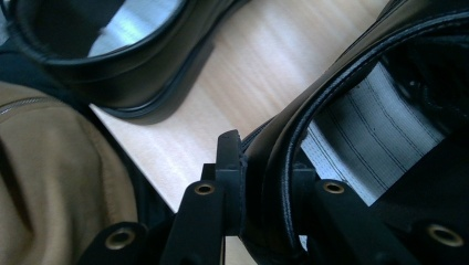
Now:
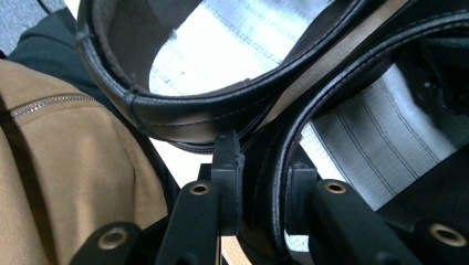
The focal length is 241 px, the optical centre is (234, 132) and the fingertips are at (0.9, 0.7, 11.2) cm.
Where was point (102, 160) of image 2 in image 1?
[67, 147]
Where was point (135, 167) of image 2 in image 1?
[101, 155]
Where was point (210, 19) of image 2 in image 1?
[131, 17]
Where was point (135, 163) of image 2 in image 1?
[101, 152]
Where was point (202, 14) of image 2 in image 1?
[124, 13]
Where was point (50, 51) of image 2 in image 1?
[16, 65]
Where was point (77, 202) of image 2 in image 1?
[47, 179]
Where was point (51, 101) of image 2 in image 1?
[19, 104]
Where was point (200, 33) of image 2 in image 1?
[124, 28]
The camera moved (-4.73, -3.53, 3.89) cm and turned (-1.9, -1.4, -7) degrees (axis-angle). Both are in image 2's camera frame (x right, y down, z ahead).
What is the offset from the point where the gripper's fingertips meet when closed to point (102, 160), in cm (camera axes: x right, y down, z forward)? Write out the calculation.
Match in image 1: (67, 147)
Lens distortion: small
Without the rotation = (67, 147) rotated by (1.9, 1.4, 7) degrees = (75, 119)
Parallax in y = 119 − 160 = -41 px
Pixels from centre = 119 − 132 = -13 px
Depth = (focal length × move down − pixels from centre × move ahead) ÷ parallax = (241 × (-3.53) − (-13) × 3.89) ÷ (-41) = (-850.73 − (-50.57)) ÷ (-41) = -800.16 ÷ (-41) = 19.5 cm
Right of the camera = (x − centre x) × depth ÷ focal length = (102 − 234) × 19.5 ÷ 241 = -10.7 cm
Down from the camera = (y − centre y) × depth ÷ focal length = (160 − 132) × 19.5 ÷ 241 = 2.3 cm
Offset = (right, down, depth) − fingertips = (-10.7, 2.3, 19.5) − (0.9, 0.7, 11.2) = (-11.6, 1.6, 8.3) cm
Between the fingers? no
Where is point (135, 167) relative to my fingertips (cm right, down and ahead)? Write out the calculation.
Match in image 1: (101, 155)
Lens distortion: small
Without the rotation = (101, 155) rotated by (1.9, 1.4, 7) degrees = (107, 131)
Parallax in y = 131 − 167 = -36 px
Pixels from centre = 131 − 132 = -1 px
Depth = (focal length × move down − pixels from centre × move ahead) ÷ parallax = (241 × (-3.53) − (-1) × 3.89) ÷ (-36) = (-850.73 − (-3.89)) ÷ (-36) = -846.84 ÷ (-36) = 23.5 cm
Right of the camera = (x − centre x) × depth ÷ focal length = (135 − 234) × 23.5 ÷ 241 = -9.7 cm
Down from the camera = (y − centre y) × depth ÷ focal length = (167 − 132) × 23.5 ÷ 241 = 3.4 cm
Offset = (right, down, depth) − fingertips = (-9.7, 3.4, 23.5) − (0.9, 0.7, 11.2) = (-10.6, 2.7, 12.3) cm
Between the fingers? no
